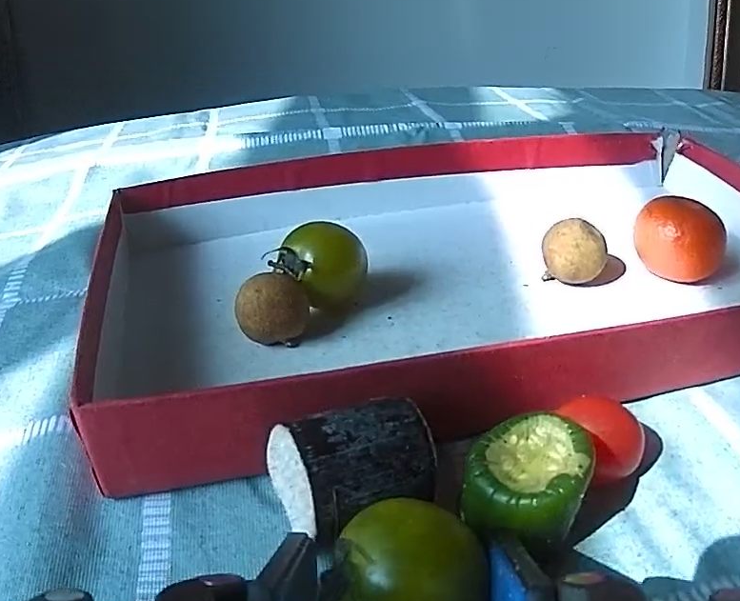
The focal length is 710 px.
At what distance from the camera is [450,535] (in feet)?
0.445

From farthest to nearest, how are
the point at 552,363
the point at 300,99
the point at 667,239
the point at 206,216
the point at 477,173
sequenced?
the point at 300,99 > the point at 477,173 > the point at 206,216 > the point at 667,239 > the point at 552,363

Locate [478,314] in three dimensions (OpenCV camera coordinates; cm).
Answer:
(4.2, 0.5, 27.5)

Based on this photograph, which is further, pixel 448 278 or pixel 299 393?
pixel 448 278

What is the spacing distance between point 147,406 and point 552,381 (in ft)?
0.385

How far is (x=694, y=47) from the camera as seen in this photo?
1031 millimetres

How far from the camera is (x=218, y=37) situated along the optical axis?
1144 mm

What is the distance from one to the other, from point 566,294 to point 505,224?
73 millimetres

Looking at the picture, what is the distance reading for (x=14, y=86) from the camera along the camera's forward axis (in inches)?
46.61

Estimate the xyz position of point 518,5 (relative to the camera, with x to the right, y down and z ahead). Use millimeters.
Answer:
(235, -488, 1077)

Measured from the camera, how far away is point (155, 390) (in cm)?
23.7

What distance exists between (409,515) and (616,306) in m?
0.176

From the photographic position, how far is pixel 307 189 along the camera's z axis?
0.357 meters

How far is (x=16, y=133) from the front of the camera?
1.220 metres

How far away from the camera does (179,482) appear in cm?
19.4

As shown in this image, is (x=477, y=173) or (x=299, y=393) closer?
(x=299, y=393)

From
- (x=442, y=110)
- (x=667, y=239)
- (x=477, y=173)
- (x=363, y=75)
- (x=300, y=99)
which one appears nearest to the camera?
(x=667, y=239)

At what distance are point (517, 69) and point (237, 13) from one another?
476 mm

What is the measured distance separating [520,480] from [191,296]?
0.182m

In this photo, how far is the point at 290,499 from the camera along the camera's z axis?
0.168m

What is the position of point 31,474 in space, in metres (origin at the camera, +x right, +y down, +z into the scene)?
(-0.107, 0.052, 0.201)

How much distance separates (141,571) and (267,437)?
51 millimetres

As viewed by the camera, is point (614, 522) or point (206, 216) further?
point (206, 216)
